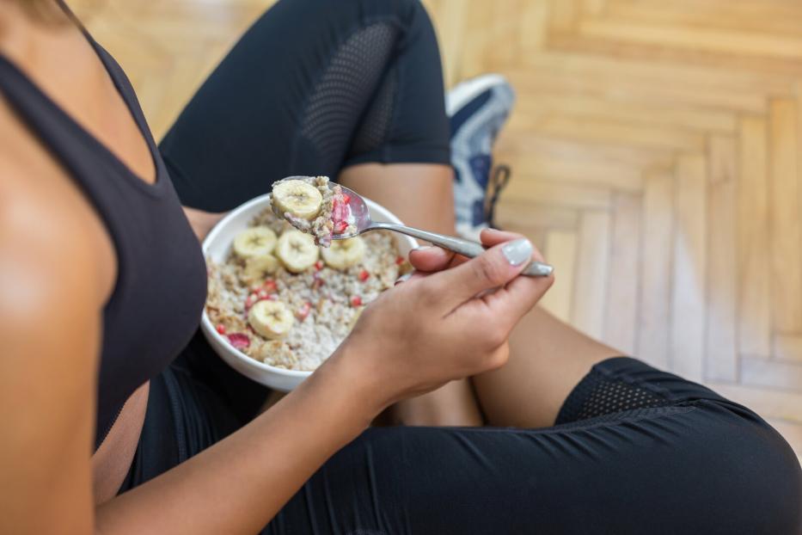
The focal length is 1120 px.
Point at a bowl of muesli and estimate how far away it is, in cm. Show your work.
Location: (290, 290)
Endpoints: (201, 328), (411, 238)
Apparent span = √((411 - 201)² + (328 - 238)²) = 228 px
True span ≈ 16.9 cm
Distance = focal length · true span / apparent span = 1120 · 16.9 / 228 = 83.0 cm
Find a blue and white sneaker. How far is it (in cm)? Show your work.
Location: (476, 148)
Endpoints: (471, 237), (481, 76)
Apparent span = √((481 - 471)² + (237 - 76)²) = 161 px
True span ≈ 16.8 cm
Distance = focal length · true span / apparent span = 1120 · 16.8 / 161 = 116.9 cm
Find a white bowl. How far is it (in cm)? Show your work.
Location: (221, 253)
Endpoints: (229, 365), (365, 199)
Apparent span = √((365 - 229)² + (365 - 199)²) = 215 px
True span ≈ 15.6 cm
Distance = focal length · true span / apparent span = 1120 · 15.6 / 215 = 81.3 cm
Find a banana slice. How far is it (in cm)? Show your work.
Location: (297, 199)
Endpoints: (272, 190), (320, 207)
Apparent span = √((320 - 272)² + (207 - 190)²) = 51 px
True span ≈ 3.2 cm
Distance = focal length · true span / apparent span = 1120 · 3.2 / 51 = 70.3 cm
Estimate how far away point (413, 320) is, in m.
0.689
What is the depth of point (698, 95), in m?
1.248
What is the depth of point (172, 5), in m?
1.327
